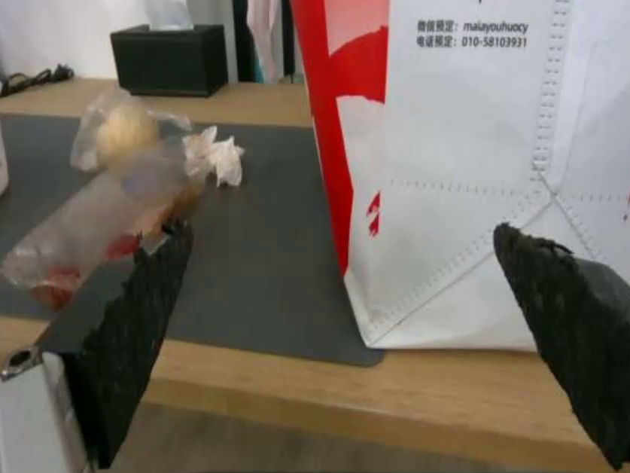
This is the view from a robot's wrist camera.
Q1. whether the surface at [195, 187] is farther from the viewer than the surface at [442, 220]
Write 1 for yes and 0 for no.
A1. 1

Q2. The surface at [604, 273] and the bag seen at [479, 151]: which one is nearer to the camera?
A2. The surface at [604, 273].

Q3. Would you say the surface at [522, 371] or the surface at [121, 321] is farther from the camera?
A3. The surface at [522, 371].

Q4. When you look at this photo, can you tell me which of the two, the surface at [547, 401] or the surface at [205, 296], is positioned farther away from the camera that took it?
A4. The surface at [205, 296].

